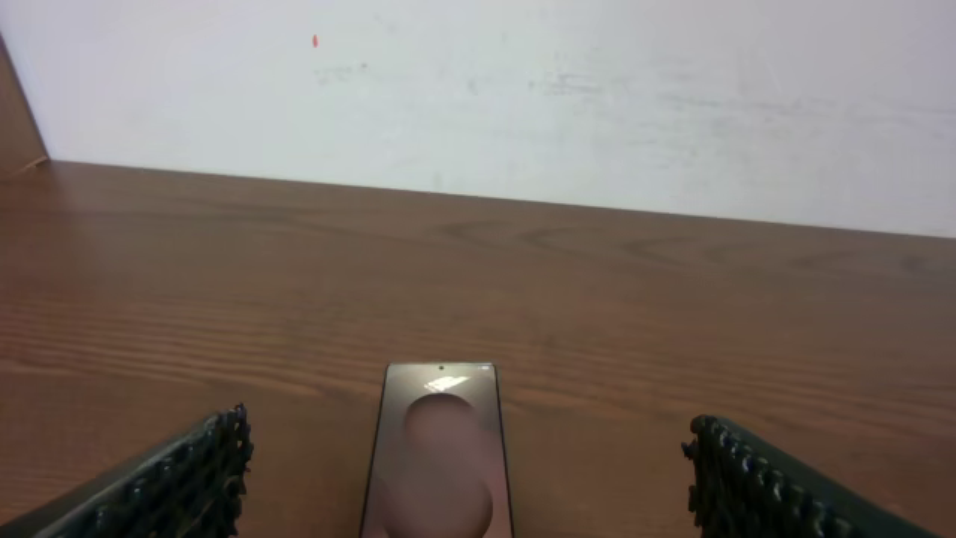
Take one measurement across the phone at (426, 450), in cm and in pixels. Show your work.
Real span: about 7.5 cm
Opposite edges: (374, 450), (504, 450)
Span in the image = 504 - 374 = 130 px
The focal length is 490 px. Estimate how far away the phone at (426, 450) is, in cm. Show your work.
Distance = focal length * real span / span in the image = 490 * 7.5 / 130 = 28.3 cm
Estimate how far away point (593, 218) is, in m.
0.582
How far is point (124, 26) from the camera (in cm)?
51.4
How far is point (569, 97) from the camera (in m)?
0.543
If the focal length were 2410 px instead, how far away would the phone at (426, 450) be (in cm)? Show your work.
Distance = focal length * real span / span in the image = 2410 * 7.5 / 130 = 139.0 cm
